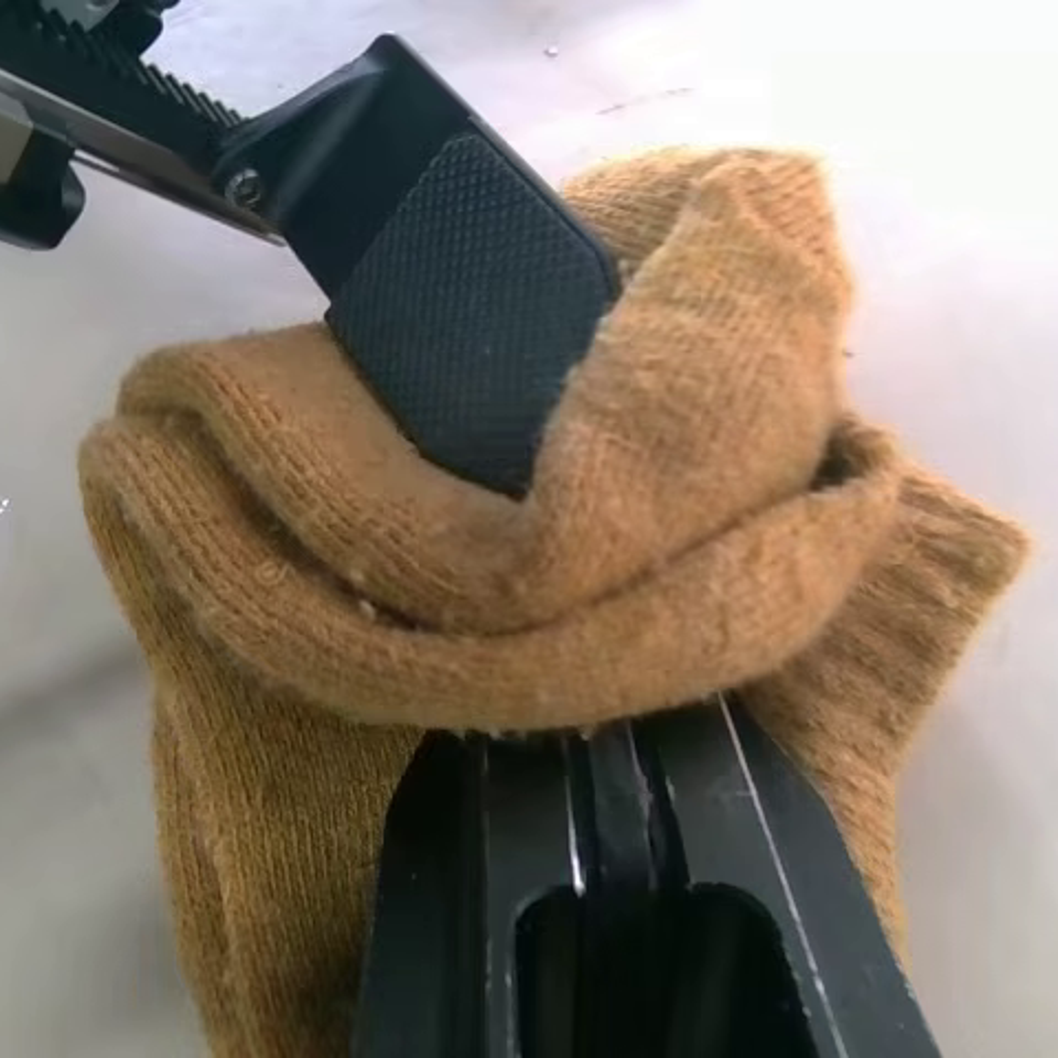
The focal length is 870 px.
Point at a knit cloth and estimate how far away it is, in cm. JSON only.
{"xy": [329, 600], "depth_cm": 6.6}
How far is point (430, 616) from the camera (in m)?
0.062
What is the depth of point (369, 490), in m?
0.071
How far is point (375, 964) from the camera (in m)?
0.056
